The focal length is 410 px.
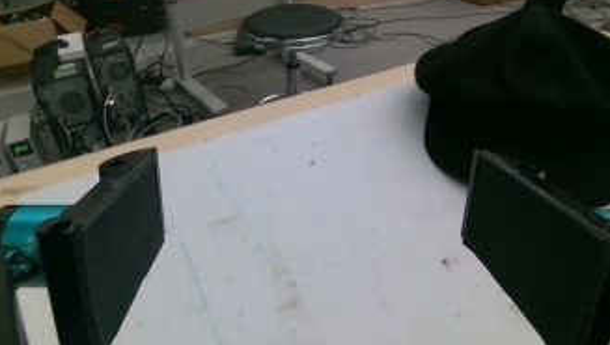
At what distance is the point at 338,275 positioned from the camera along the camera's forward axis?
0.985 ft

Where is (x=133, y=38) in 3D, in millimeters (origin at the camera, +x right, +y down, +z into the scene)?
(-1122, -878, 2522)

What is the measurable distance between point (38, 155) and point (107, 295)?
1.640 meters

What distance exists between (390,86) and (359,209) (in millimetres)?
239

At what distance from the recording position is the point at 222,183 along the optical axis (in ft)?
1.253

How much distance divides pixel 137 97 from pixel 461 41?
4.673 feet

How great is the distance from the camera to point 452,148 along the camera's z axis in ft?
1.298

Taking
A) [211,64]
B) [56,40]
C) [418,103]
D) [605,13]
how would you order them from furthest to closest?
[605,13], [211,64], [56,40], [418,103]

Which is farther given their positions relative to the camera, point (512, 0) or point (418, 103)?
point (512, 0)

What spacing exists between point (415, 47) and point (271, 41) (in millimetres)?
1365

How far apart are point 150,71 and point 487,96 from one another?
1897 mm

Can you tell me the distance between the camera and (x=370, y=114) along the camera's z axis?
476 millimetres

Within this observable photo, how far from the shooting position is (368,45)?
2302 mm

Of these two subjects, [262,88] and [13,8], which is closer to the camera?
[262,88]

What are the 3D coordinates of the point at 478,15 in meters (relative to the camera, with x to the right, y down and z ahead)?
(1.120, -1.020, 2.659)

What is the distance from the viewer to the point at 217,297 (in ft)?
0.933

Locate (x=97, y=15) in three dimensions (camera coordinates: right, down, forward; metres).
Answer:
(-1.303, -0.986, 2.399)

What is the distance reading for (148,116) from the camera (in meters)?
1.633

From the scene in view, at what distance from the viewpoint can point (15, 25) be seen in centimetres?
191.5

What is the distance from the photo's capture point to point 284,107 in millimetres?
525

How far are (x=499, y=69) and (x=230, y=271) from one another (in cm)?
29.3

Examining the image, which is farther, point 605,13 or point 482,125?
point 605,13

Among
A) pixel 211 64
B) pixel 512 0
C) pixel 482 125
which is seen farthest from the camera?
pixel 512 0
